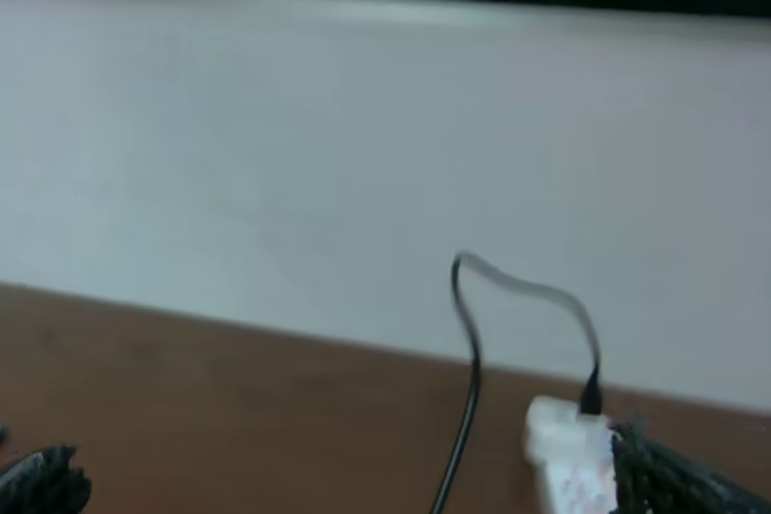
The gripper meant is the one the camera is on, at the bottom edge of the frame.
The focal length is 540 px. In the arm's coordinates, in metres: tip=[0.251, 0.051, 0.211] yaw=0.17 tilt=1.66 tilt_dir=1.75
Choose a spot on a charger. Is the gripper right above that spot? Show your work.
Charger: at (574, 484)
Spot straight below the gripper: below the image
Offset right in the image ~ 0.189 m
Offset up in the image ~ 0.259 m
Image right, in the arm's axes = (cos(yaw), sin(yaw)) = (cos(0.17), sin(0.17)) = (0.986, 0.169)
Image up, in the arm's axes = (-sin(yaw), cos(yaw)) = (-0.169, 0.986)
Move = offset right * image right + offset up * image up = 0.189 * (0.986, 0.169) + 0.259 * (-0.169, 0.986) = (0.143, 0.287) m
New position = tip + move = (0.251, 0.051) + (0.143, 0.287) = (0.394, 0.338) m
Distance to move = sqrt(0.143**2 + 0.287**2) = 0.321 m
Lined up (within 0.02 m)? 0.321 >= 0.02, so no
